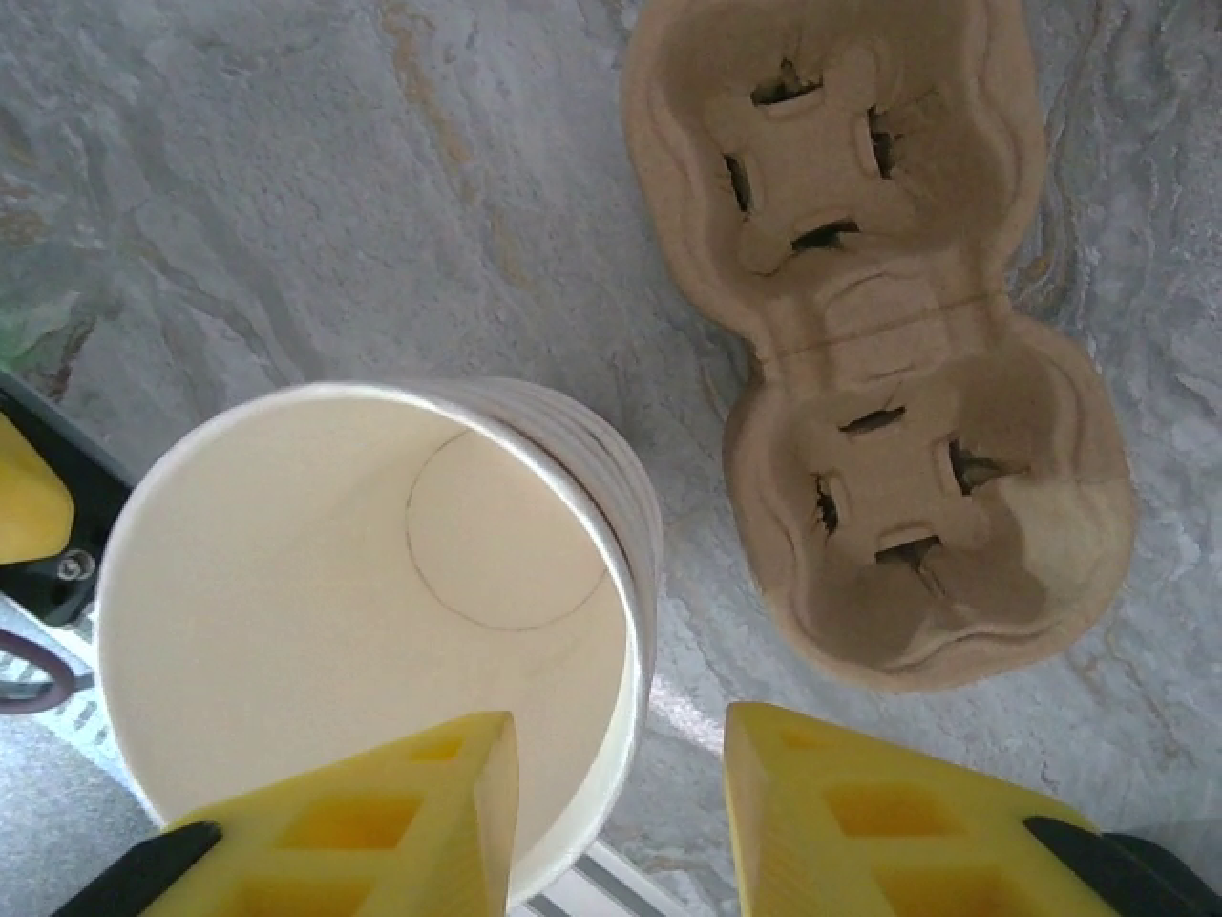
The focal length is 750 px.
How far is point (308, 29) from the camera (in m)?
0.28
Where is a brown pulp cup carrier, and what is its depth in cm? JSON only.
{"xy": [888, 344], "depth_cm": 20.6}
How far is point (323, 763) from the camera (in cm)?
15.1
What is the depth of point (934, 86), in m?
0.21
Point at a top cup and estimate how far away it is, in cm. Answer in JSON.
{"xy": [365, 633], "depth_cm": 18.9}
